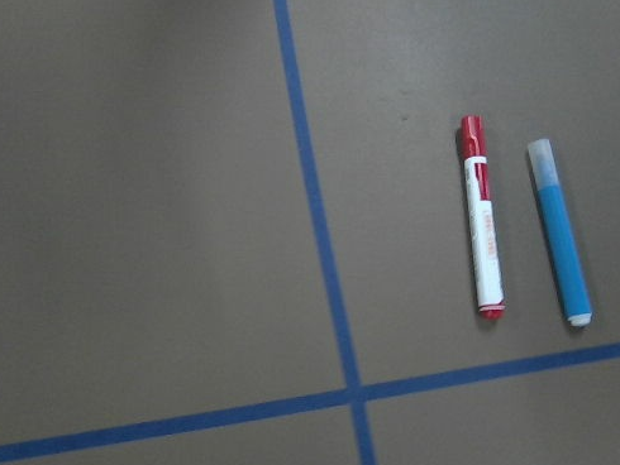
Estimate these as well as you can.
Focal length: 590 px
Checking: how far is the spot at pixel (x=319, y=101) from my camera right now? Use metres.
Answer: approx. 0.434 m
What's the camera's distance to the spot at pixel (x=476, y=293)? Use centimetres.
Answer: approx. 40.0 cm
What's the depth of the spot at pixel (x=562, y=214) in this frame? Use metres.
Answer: approx. 0.406 m
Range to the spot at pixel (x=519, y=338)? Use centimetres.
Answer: approx. 39.3 cm
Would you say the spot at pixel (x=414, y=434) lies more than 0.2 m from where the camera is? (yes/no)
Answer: yes
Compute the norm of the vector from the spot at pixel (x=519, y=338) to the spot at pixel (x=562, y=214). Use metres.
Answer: approx. 0.093 m
